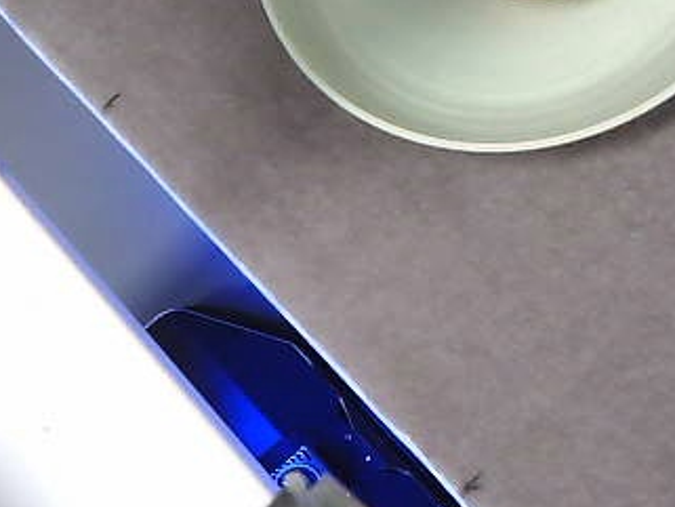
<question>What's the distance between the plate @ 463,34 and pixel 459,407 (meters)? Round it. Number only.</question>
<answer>0.15</answer>
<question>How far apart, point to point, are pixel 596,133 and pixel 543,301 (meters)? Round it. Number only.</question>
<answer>0.06</answer>
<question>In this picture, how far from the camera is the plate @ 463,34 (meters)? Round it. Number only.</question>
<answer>0.39</answer>
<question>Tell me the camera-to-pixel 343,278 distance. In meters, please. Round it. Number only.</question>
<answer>0.38</answer>
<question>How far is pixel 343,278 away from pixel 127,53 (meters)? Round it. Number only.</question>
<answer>0.14</answer>
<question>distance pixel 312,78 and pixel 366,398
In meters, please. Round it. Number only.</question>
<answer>0.13</answer>
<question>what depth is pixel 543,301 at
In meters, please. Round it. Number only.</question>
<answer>0.36</answer>
